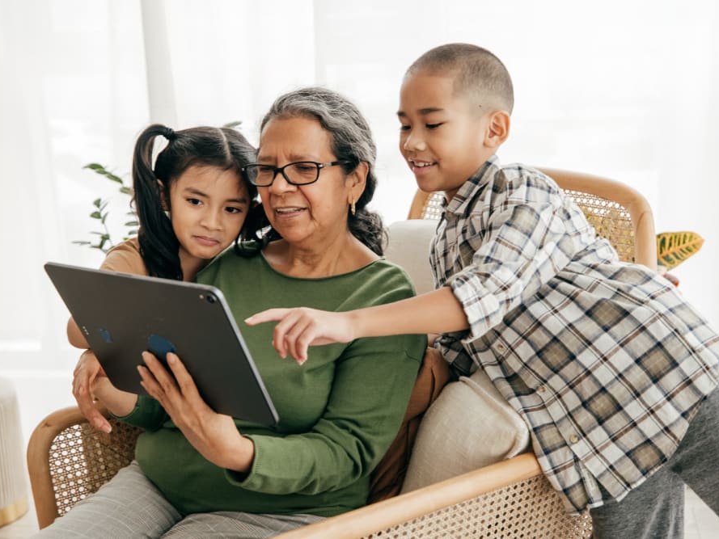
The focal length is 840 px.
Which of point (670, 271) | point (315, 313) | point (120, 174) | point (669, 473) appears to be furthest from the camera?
point (120, 174)

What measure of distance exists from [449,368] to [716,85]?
1.70 metres

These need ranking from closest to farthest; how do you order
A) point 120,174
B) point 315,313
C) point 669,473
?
point 315,313 → point 669,473 → point 120,174

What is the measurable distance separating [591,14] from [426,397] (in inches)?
68.2

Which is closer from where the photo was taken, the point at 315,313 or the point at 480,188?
the point at 315,313

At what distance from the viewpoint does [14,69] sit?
3.27 metres

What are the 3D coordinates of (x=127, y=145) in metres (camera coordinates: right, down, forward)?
(-0.89, -0.48, 3.22)

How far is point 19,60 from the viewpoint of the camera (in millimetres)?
3269

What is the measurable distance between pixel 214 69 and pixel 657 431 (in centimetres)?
218

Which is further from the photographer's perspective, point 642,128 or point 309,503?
point 642,128

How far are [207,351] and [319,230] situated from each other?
0.46 metres

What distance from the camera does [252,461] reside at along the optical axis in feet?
3.95

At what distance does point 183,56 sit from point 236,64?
0.19m

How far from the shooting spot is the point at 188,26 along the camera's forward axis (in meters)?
2.96

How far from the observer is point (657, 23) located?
8.69 feet

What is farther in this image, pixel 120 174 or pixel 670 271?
pixel 120 174

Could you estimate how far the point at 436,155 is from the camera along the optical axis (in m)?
1.43

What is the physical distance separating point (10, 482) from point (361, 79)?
1.75 m

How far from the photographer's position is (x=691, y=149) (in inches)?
107

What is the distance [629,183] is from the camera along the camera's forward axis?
2.80 meters

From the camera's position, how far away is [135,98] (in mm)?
3178

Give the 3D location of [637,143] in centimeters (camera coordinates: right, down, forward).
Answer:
(92, -42, 277)

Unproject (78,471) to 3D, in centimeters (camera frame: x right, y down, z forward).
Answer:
(-54, 38, 160)
